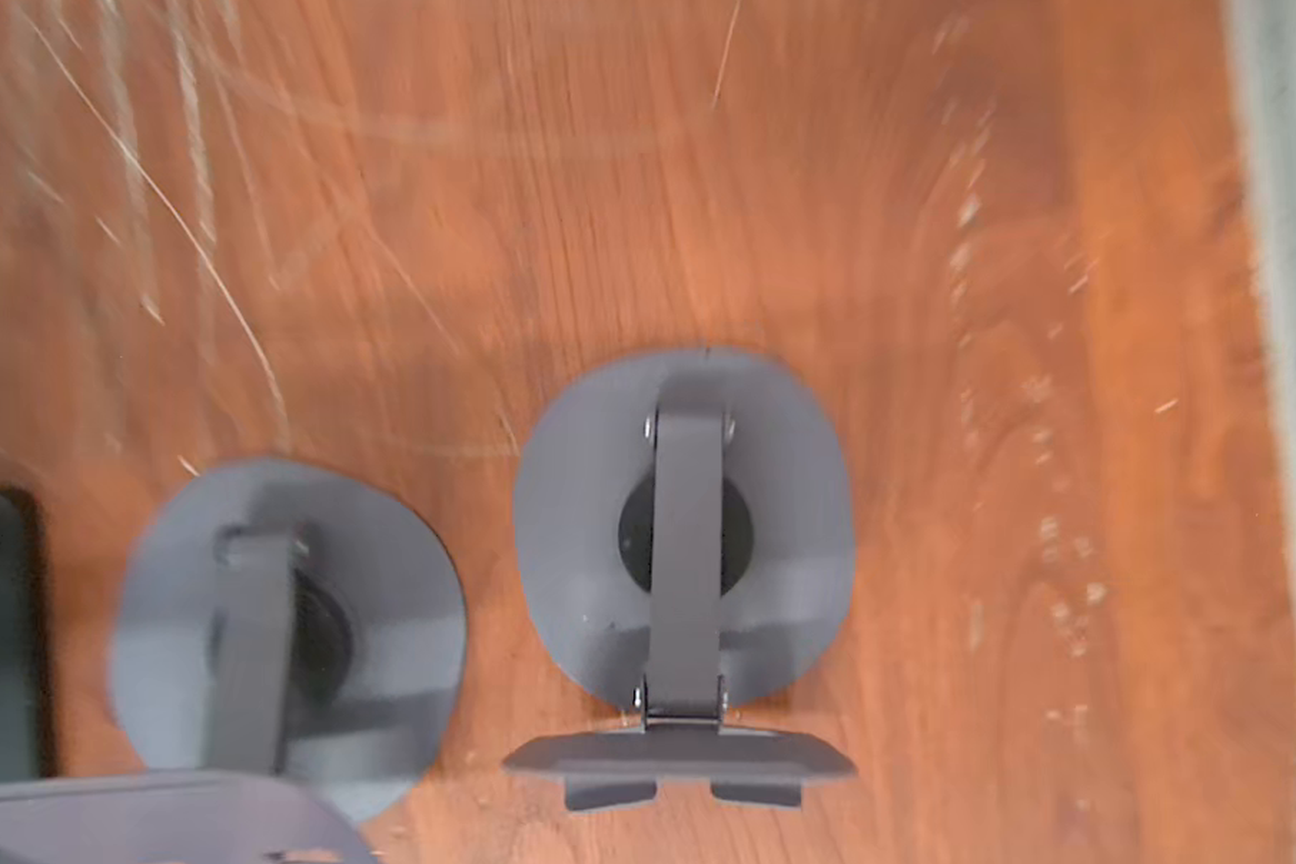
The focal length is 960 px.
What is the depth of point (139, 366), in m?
0.233
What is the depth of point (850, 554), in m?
0.238
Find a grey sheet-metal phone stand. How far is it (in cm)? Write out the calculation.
Pixel: (685, 492)
Edge pixels: (522, 580), (851, 580)
Span in the image = 851 − 522 = 329 px
Real span ≈ 8.1 cm
Distance = focal length × real span ÷ span in the image = 960 × 8.1 ÷ 329 = 23.6 cm
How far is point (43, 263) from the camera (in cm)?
23.3
